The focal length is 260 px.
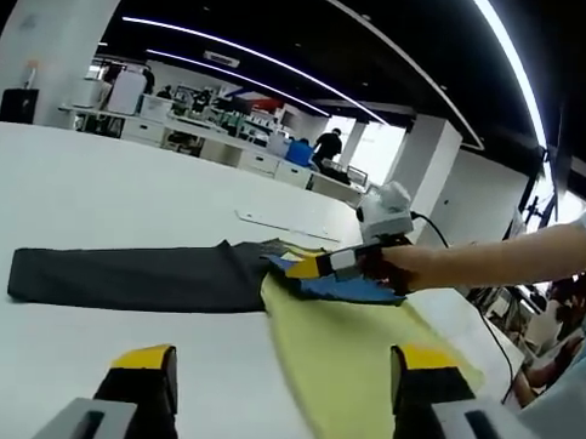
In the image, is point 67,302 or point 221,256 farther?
point 221,256

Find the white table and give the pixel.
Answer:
[39,187]

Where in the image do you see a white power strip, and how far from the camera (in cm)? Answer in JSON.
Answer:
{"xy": [276, 221], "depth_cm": 63.2}

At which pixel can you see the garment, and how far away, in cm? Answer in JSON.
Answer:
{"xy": [354, 345], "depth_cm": 29.5}

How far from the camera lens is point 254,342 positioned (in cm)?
24.0

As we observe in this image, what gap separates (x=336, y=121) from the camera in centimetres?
611.2

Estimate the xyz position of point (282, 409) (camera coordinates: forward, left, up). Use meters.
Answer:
(0.174, 0.008, -0.161)

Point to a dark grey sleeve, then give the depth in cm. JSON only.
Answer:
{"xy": [130, 278], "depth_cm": 24.0}

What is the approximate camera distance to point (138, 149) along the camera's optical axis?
0.799m

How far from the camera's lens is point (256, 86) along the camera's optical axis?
19.484ft

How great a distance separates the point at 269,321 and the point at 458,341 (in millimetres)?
411

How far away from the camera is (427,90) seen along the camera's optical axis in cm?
334.4

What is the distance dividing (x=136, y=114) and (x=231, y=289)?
2.303 metres

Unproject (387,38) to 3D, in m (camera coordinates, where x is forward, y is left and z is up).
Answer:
(2.389, -1.168, 2.236)

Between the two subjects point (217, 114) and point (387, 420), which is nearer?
point (387, 420)

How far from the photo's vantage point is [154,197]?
1.560ft

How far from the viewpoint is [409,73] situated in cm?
315.1

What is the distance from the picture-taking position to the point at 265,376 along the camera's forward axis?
0.203 m

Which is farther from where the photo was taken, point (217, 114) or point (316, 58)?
point (217, 114)

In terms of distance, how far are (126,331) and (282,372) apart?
0.153 m

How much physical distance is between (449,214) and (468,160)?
1254 mm
